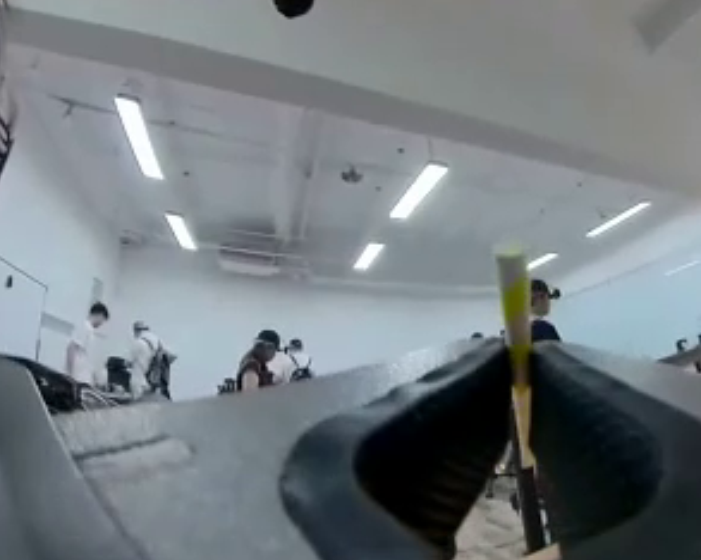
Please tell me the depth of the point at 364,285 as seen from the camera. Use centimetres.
around 695.1 cm
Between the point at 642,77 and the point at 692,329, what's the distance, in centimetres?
around 363.7 cm
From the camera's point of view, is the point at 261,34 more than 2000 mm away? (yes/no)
no
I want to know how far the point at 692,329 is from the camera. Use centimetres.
around 351.2 cm
